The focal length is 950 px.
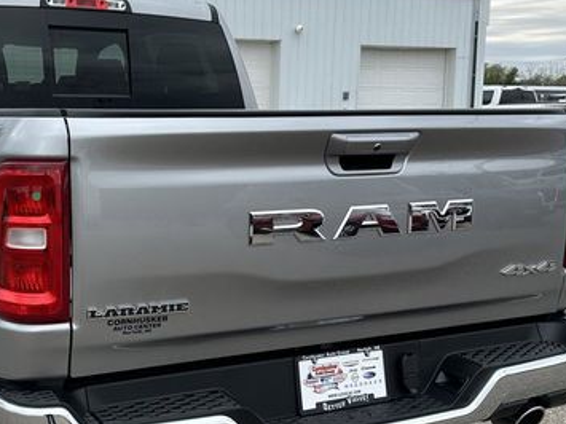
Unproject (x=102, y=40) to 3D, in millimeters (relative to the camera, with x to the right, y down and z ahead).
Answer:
(-850, -810, 4421)

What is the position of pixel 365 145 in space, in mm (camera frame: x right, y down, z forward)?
(225, -183, 2675)

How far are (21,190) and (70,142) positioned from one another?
171 mm

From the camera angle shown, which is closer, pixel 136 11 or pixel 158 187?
pixel 158 187

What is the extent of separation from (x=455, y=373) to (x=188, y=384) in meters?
0.92

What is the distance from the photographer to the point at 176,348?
2.48 metres

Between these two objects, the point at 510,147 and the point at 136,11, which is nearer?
the point at 510,147

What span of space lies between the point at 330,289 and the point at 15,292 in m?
0.90

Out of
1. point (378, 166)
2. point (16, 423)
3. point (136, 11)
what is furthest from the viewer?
point (136, 11)

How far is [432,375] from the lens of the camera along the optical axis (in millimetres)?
2994

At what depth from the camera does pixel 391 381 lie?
290 centimetres

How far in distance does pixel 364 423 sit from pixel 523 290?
0.77 m

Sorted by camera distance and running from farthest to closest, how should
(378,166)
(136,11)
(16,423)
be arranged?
(136,11)
(378,166)
(16,423)

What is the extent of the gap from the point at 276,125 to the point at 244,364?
0.67 metres

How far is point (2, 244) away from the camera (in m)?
2.28

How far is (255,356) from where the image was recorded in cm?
266

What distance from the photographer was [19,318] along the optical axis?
89.6 inches

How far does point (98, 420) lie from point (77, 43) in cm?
244

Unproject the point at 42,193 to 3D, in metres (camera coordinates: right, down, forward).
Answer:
(-0.58, -0.05, 2.25)

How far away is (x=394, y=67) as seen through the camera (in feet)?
75.6

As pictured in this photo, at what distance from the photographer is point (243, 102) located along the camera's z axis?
4664 mm

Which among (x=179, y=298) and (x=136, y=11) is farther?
(x=136, y=11)

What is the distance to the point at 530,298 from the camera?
3.20 metres
